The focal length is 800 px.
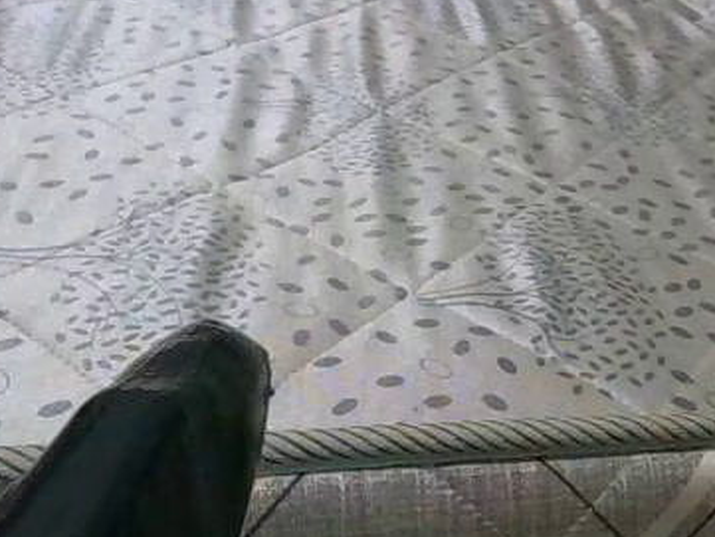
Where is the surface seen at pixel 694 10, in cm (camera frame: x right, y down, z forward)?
(24.3, -18.6, 56.8)

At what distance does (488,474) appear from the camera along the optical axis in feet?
0.76

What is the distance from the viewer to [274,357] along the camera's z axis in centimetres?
25.8

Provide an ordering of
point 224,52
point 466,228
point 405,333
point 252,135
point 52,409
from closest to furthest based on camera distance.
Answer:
1. point 52,409
2. point 405,333
3. point 466,228
4. point 252,135
5. point 224,52

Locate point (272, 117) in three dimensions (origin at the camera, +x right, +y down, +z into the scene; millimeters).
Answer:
(-38, -68, 384)

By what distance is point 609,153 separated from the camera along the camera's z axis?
15.10 inches

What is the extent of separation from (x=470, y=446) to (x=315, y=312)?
75 mm

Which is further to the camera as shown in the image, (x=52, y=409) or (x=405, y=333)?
(x=405, y=333)

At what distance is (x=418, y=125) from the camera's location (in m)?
0.39

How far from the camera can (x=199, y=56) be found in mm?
428

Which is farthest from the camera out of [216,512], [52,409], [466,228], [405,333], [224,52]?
[224,52]

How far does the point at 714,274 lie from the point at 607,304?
0.188 ft

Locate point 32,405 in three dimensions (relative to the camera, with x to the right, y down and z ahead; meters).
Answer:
(-0.090, 0.039, 0.237)

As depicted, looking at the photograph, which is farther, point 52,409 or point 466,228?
point 466,228

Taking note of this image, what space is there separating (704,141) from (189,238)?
0.872 feet

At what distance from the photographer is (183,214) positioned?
0.32 meters

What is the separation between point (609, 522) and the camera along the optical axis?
0.23 m

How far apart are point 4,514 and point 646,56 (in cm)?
49.5

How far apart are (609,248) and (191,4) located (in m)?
0.29

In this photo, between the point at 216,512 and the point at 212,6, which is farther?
the point at 212,6

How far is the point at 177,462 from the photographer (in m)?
0.07

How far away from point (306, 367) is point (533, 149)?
0.600ft

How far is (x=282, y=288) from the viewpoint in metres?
0.29
